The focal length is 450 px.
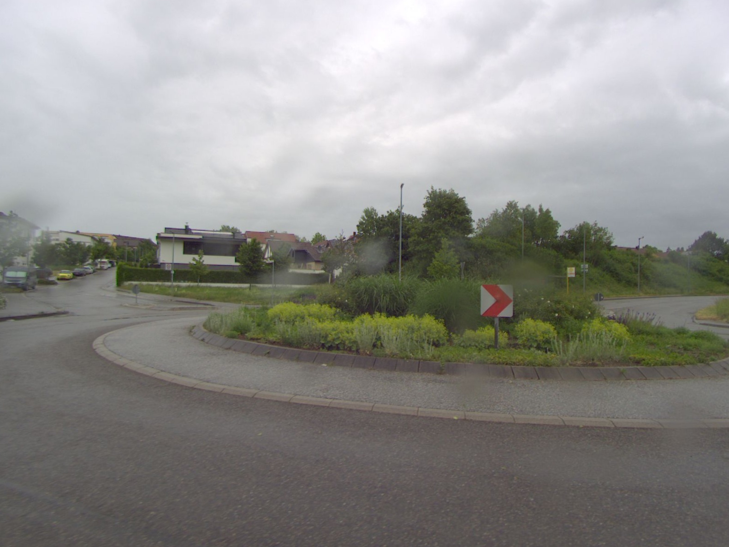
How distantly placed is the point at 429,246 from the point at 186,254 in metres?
37.0

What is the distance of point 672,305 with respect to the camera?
122 feet

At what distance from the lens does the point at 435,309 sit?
32.1 ft

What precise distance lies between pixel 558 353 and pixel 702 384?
1.81 metres

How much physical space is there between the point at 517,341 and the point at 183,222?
68327 mm

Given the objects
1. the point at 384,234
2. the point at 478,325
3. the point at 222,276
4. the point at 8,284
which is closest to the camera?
the point at 478,325

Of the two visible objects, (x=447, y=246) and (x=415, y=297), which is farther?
(x=447, y=246)

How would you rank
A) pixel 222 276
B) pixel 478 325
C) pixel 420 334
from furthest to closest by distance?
pixel 222 276 → pixel 478 325 → pixel 420 334

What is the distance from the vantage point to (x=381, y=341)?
24.5 feet

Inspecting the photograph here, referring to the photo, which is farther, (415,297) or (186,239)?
(186,239)

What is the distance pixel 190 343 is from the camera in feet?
27.4

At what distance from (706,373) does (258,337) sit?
7.17 m

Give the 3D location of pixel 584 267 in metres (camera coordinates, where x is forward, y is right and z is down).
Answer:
(67.02, 31.81, -0.80)

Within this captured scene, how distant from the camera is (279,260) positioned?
183ft

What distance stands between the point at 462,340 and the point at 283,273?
50.0 meters

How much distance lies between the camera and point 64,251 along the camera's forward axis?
73506 millimetres

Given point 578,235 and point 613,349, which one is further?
point 578,235

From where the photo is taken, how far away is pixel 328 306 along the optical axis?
11.0 meters

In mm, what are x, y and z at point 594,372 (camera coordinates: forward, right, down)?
(6768, 3356, 1393)

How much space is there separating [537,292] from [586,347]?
2.99 m

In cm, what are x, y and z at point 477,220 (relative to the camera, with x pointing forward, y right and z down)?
(6881, 1688, -766)

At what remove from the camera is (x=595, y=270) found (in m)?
68.4

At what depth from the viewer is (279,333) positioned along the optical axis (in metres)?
8.56
